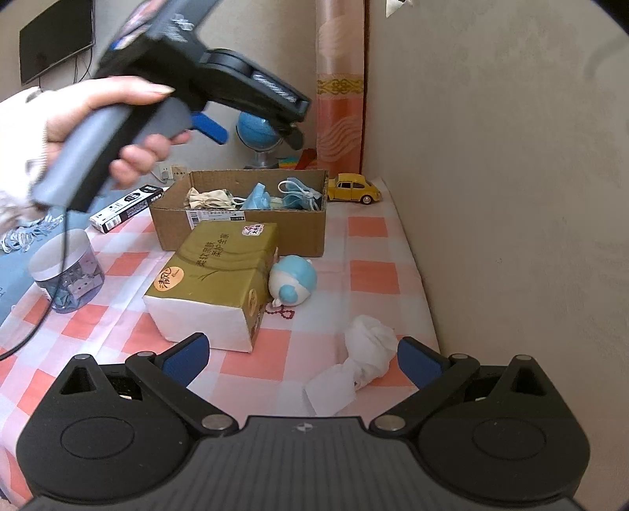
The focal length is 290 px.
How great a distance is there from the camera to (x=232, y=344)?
0.24 metres

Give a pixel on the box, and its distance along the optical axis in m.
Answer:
(240, 224), 0.309 m

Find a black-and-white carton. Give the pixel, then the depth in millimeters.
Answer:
(126, 208), 466 millimeters

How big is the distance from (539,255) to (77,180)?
0.915 ft

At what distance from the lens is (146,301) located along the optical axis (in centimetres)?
22.7

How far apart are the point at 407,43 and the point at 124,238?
554 millimetres

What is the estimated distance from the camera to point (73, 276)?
0.28 m

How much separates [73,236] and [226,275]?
9.89 inches

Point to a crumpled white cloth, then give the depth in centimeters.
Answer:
(370, 346), 21.1 centimeters

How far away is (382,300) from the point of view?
29.9 centimetres

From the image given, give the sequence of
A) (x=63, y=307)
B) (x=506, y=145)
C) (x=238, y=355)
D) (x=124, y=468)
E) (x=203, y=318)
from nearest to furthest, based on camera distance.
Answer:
1. (x=124, y=468)
2. (x=506, y=145)
3. (x=203, y=318)
4. (x=238, y=355)
5. (x=63, y=307)

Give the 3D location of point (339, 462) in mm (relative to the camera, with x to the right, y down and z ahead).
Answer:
(6, 35, 44)

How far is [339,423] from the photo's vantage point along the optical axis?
55 mm

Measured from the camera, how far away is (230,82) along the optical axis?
160mm

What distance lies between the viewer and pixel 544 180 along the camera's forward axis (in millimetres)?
116

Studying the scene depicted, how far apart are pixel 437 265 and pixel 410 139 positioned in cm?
21.1

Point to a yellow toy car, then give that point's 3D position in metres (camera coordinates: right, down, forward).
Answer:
[354, 189], at (0.083, -0.134, 0.472)

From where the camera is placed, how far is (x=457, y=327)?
0.23m

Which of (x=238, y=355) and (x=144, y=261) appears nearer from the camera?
(x=238, y=355)

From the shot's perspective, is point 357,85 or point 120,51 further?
point 357,85

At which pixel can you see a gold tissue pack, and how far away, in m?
[220,275], 0.241 m

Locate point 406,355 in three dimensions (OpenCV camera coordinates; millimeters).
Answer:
(45, 37, 119)

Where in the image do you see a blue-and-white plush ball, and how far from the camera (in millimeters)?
(293, 279), 273 millimeters
